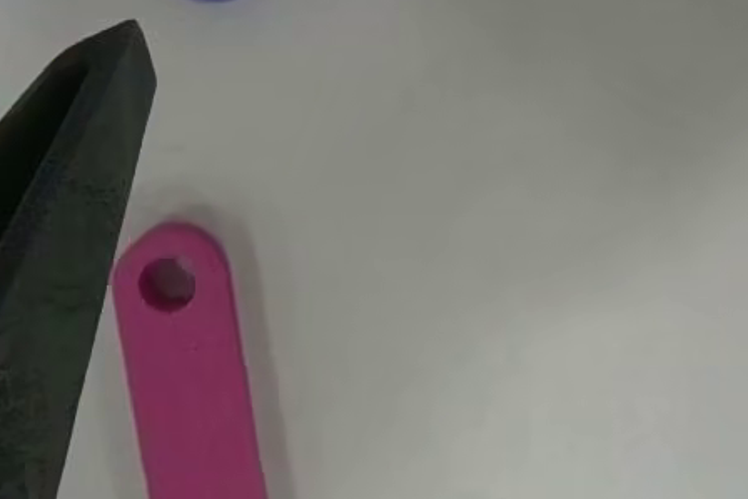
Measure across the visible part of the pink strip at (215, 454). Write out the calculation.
Real span ≈ 1.9 cm
Edges: (144, 467), (258, 447)
Span in pixels = √((258 - 144)² + (467 - 447)²) = 116 px
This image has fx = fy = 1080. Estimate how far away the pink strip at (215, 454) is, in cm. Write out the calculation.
Depth = focal length · real span / span in pixels = 1080 · 1.9 / 116 = 17.7 cm
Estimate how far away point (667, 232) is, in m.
0.19
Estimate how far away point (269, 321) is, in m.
0.18
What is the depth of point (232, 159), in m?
0.18
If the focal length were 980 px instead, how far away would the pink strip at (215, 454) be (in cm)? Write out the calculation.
Depth = focal length · real span / span in pixels = 980 · 1.9 / 116 = 16.1 cm
